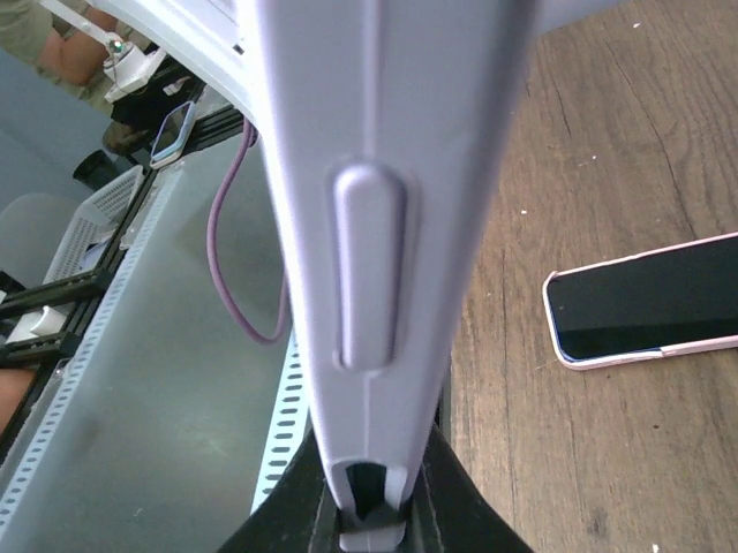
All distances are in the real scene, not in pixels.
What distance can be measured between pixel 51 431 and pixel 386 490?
63.8 cm

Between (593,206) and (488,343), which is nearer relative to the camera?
(488,343)

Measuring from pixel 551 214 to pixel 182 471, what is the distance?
408 millimetres

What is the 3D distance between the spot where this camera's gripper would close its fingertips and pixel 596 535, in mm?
233

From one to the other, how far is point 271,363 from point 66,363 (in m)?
0.38

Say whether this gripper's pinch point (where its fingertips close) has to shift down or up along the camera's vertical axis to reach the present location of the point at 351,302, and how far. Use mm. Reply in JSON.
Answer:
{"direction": "up", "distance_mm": 32}

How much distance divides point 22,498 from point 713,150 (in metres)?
0.76

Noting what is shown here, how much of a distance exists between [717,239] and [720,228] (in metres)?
0.02

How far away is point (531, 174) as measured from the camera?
423 millimetres

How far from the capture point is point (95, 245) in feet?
3.89

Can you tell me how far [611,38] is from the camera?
1.562 ft

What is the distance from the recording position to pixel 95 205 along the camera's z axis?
126.3cm

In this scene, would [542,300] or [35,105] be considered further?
[35,105]

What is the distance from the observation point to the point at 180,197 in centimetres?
75.0

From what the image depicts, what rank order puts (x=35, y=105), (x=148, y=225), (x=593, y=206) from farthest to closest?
(x=35, y=105) > (x=148, y=225) > (x=593, y=206)

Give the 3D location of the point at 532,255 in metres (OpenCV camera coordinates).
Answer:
(0.138, -0.018, 0.374)

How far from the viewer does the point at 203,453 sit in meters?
0.42

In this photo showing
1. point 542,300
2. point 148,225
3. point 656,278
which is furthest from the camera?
point 148,225

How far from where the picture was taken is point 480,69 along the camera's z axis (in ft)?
0.12

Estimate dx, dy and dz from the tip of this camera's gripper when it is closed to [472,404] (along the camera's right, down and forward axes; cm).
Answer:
(7.5, 6.0, 23.3)

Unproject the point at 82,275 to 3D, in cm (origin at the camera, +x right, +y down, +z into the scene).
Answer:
(-45.2, -0.1, 70.9)

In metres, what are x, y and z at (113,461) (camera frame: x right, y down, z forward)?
(-0.267, 0.195, 0.469)

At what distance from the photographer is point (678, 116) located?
1.255 feet

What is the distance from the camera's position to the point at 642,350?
0.28 metres

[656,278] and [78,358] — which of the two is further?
[78,358]

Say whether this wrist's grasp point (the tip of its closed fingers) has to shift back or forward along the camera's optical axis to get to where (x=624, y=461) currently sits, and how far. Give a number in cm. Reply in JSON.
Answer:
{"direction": "forward", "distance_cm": 17.1}

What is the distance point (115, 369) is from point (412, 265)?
616 millimetres
